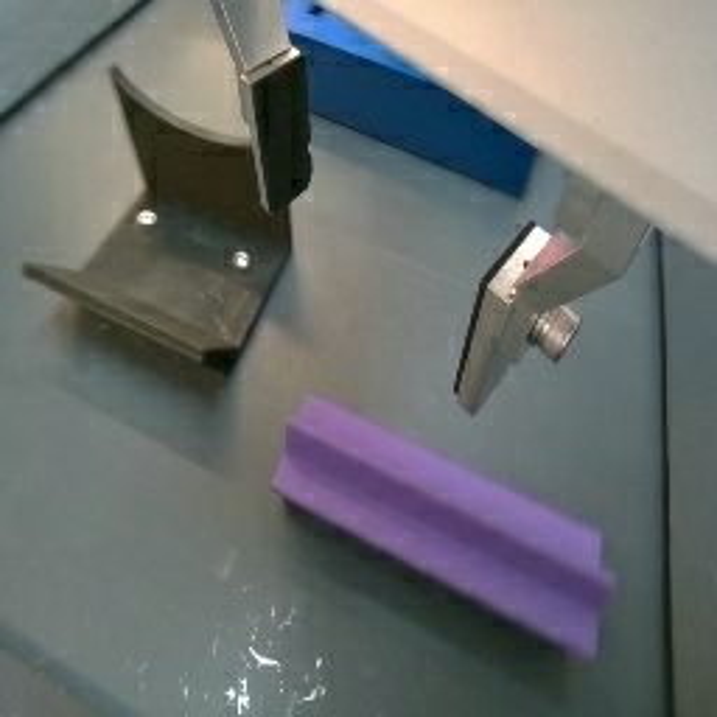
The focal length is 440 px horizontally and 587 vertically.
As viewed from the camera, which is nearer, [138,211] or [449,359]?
[449,359]

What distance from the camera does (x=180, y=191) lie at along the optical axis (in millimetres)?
312

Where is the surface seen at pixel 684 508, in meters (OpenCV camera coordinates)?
(0.174, 0.058, 0.225)

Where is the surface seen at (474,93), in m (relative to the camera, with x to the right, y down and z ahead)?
(0.021, -0.034, 0.074)

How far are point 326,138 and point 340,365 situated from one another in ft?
0.576

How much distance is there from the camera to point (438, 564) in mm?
194

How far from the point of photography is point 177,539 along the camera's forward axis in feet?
0.724

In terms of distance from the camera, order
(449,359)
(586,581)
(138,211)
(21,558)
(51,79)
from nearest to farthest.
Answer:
(586,581) < (21,558) < (449,359) < (138,211) < (51,79)

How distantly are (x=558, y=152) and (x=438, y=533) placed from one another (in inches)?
6.06

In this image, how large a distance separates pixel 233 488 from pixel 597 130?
0.211m

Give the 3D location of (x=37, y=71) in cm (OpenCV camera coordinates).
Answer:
(-27.5, -19.0, 38.1)

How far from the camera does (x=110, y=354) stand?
0.878 ft

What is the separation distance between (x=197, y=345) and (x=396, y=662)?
6.02 inches

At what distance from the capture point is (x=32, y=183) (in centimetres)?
33.2

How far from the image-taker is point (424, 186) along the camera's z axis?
349 millimetres

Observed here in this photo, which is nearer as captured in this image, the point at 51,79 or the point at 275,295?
the point at 275,295

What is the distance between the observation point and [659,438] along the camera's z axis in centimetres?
25.8

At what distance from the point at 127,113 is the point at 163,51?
0.176 metres

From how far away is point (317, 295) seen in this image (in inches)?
11.59

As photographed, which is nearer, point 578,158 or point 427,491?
point 578,158

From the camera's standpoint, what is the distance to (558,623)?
0.184 m

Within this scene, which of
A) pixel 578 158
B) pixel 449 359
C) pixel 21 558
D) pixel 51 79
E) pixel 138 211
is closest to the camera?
pixel 578 158

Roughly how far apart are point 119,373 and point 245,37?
185 mm
